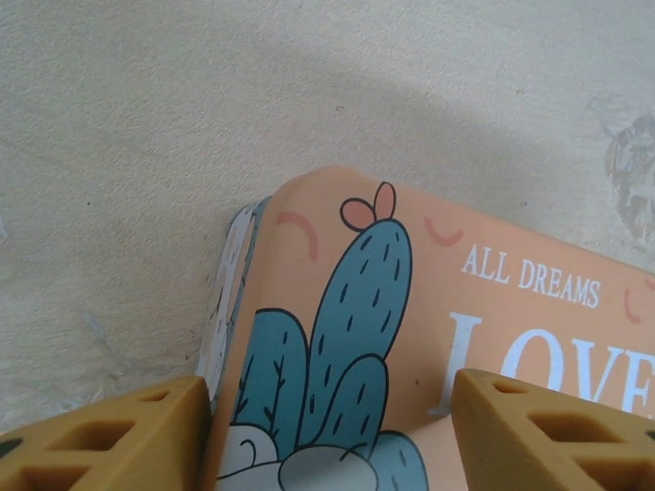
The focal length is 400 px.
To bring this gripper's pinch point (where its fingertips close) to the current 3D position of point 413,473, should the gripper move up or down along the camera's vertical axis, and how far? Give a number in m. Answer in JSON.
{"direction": "down", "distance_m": 0.017}

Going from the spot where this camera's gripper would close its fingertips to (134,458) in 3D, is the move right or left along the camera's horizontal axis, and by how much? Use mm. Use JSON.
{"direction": "left", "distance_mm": 31}

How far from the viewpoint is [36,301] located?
0.404 feet

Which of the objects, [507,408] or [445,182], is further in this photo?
[445,182]

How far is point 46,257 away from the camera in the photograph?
0.407 feet

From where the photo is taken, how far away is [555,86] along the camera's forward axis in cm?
21.0

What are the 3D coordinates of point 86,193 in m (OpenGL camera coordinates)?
(-0.076, 0.017, -0.128)

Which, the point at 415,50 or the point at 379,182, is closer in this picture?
the point at 379,182

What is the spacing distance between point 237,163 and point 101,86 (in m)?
0.05

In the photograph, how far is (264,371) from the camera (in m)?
0.08

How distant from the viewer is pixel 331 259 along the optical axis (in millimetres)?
81

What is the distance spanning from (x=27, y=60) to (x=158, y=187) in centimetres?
5.2

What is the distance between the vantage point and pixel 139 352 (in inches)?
5.31

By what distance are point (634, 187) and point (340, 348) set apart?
24.6 cm

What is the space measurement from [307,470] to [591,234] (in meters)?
0.22

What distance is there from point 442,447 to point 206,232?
0.10 metres

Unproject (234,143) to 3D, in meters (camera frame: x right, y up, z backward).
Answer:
(-0.033, 0.037, -0.146)

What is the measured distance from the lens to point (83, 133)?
0.418ft

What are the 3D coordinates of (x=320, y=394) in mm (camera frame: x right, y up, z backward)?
(-1, -30, -81)

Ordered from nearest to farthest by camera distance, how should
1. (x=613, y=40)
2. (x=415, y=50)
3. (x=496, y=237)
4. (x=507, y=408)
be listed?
(x=507, y=408)
(x=496, y=237)
(x=415, y=50)
(x=613, y=40)

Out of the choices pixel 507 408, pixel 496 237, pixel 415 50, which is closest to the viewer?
pixel 507 408

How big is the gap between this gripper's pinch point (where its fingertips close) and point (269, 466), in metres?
0.02

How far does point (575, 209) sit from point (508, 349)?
0.15 m

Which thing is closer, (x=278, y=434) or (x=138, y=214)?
(x=278, y=434)

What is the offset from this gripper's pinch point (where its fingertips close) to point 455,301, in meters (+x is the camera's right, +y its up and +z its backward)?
(0.029, 0.021, -0.001)

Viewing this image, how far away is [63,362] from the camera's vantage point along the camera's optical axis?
4.97 inches

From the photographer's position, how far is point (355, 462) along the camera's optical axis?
0.278 feet
